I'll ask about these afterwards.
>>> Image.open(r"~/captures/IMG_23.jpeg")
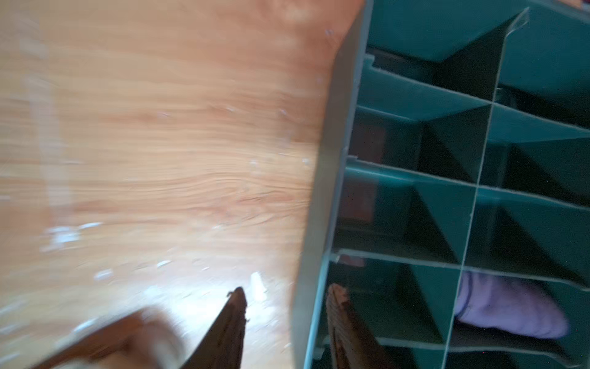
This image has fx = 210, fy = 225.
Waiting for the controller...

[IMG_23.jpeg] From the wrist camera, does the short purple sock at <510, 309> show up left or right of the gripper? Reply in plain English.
Should be right.

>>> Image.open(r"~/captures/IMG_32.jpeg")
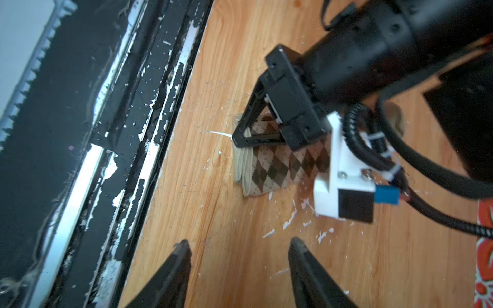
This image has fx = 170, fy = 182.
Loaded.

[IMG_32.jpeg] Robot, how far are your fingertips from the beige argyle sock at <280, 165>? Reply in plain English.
My estimate: 14.4 centimetres.

